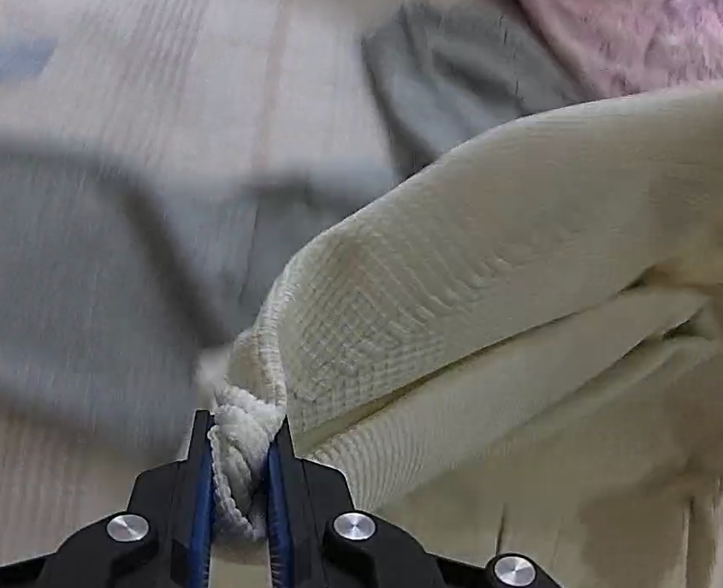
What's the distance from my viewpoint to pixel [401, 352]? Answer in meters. 0.160 m
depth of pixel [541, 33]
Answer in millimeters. 534 mm
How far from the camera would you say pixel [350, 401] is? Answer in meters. 0.157 m
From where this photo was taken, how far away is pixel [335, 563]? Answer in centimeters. 7.5 cm
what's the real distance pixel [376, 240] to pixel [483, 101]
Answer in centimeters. 32.4 cm
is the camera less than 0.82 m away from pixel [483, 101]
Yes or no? yes
